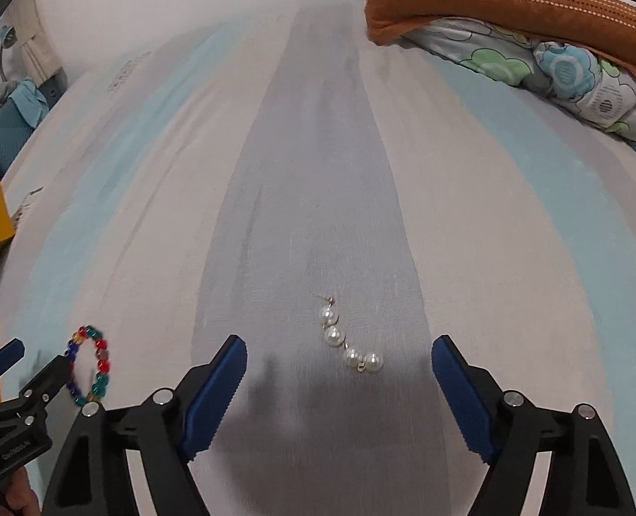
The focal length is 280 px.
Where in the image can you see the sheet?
(316, 175)

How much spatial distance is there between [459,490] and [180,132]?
0.460m

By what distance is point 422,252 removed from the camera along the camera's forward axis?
0.615 feet

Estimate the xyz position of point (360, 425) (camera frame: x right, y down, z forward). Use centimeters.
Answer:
(2.1, 9.0, 13.2)

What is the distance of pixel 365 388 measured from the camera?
0.143m

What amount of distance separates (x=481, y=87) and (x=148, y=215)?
521 mm

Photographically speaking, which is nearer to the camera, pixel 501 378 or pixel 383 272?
pixel 501 378

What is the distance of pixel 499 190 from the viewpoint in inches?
8.54

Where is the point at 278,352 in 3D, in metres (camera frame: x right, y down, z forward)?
(-0.024, 0.055, 0.159)

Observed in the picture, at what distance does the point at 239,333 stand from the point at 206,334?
0.024 meters

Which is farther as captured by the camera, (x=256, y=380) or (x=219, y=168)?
(x=219, y=168)

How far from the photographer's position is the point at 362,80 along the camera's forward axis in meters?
0.365

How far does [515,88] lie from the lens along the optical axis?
375 mm

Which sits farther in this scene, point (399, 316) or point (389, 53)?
point (389, 53)

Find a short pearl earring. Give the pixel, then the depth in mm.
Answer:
(334, 336), 159 mm

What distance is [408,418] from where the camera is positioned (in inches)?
5.15

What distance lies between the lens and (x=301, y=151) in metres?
0.265

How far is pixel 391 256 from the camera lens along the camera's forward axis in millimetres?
188

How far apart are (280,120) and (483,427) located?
33.9 cm
